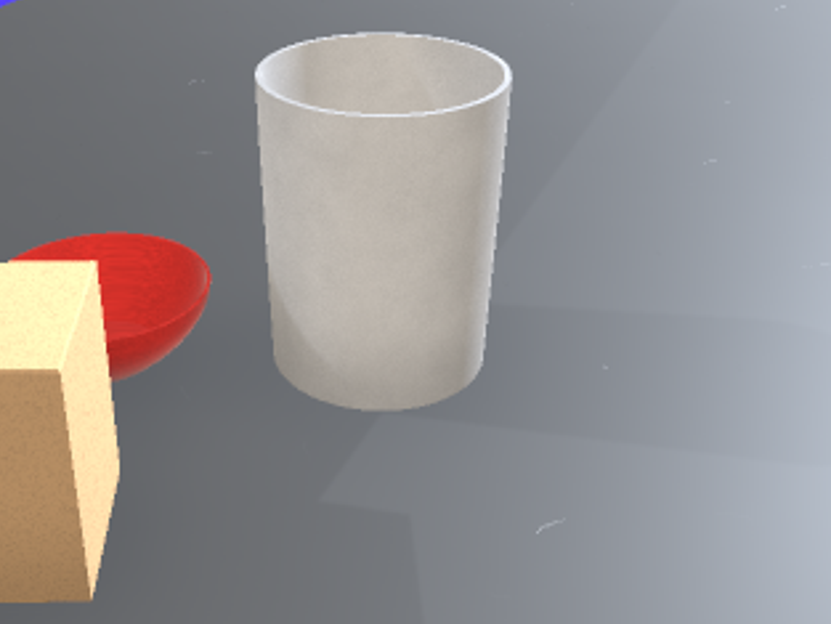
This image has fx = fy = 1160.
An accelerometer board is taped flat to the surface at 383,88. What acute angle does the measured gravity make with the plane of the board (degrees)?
2
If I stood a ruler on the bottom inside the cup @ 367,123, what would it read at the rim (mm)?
107
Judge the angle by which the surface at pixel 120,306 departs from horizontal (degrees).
41
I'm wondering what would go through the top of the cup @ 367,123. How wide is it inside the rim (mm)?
84
